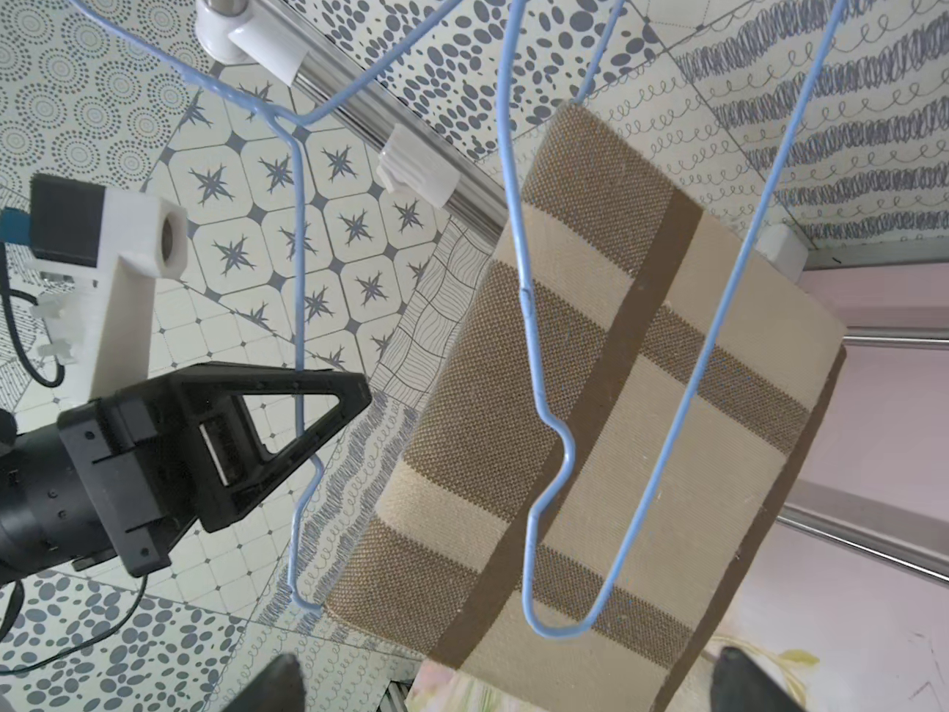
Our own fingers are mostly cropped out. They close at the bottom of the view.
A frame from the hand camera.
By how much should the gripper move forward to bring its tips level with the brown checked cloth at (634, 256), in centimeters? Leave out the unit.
22.0
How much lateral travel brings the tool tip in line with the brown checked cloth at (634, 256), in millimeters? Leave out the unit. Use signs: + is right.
71
